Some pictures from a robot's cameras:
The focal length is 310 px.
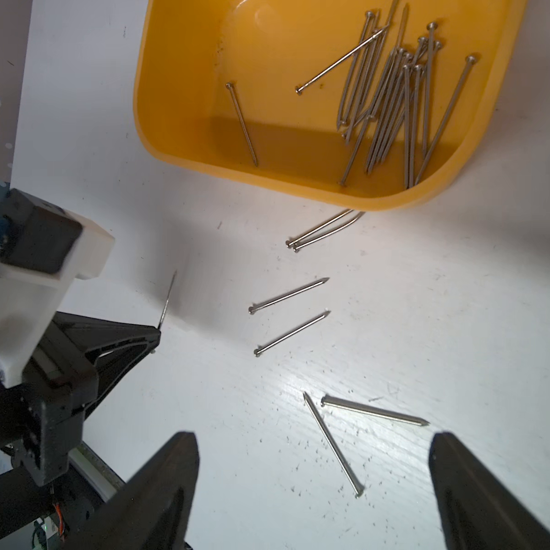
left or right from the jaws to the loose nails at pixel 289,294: left
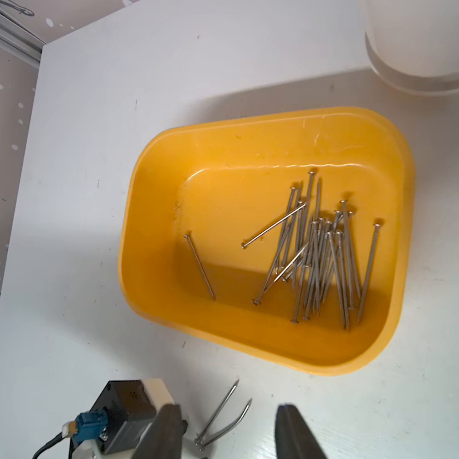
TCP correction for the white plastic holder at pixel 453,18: right: 0.11 m / up: 0.11 m
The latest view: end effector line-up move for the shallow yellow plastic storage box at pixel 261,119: right: 0.02 m / up: 0.06 m
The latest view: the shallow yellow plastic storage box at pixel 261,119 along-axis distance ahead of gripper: 0.19 m
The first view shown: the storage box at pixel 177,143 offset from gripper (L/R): left: 0.11 m
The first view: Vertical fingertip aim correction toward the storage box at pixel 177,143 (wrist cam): up
